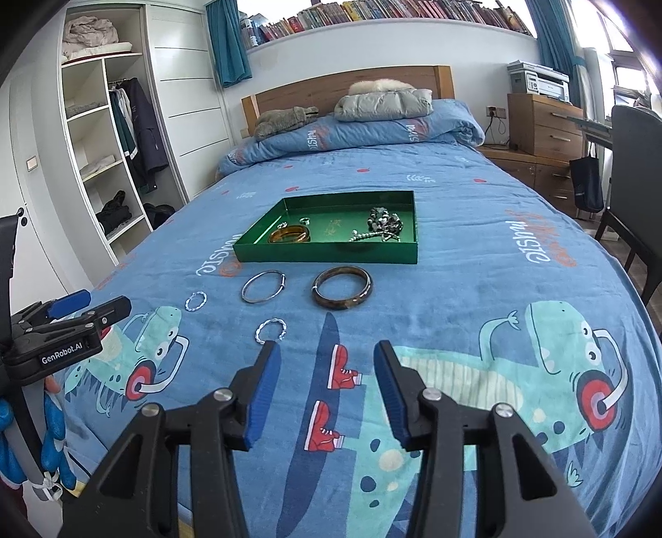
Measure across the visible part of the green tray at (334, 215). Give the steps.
Physical size ~ 30.9 cm
Opposite edges: (250, 227), (416, 227)
Apparent size = 416 - 250 = 166 px
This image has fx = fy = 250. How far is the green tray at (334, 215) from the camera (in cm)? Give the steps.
Distance = focal length * physical size / apparent size = 250 * 30.9 / 166 = 46.5 cm
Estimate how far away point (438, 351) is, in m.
0.23
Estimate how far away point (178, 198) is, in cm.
147.3
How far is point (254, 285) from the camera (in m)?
0.37
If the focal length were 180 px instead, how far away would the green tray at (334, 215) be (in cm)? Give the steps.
Distance = focal length * physical size / apparent size = 180 * 30.9 / 166 = 33.5 cm
